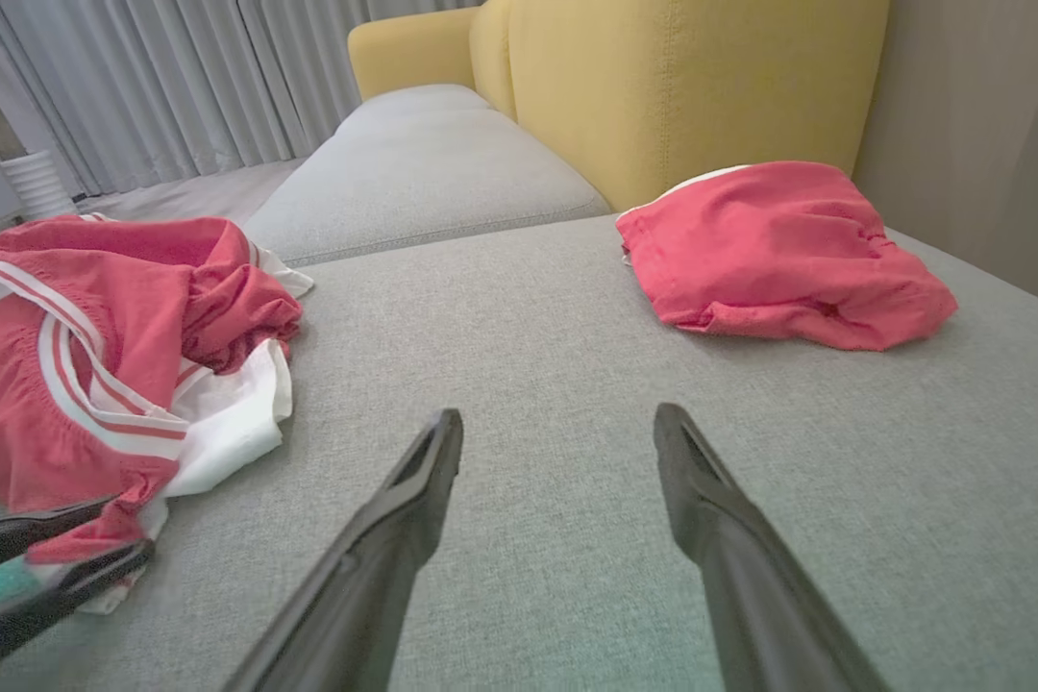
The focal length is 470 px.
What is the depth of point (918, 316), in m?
0.244
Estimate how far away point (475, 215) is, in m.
0.618
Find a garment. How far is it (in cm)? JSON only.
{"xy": [762, 251], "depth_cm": 25.4}
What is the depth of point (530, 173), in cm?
71.1
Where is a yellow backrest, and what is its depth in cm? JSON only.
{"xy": [672, 89], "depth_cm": 53.8}
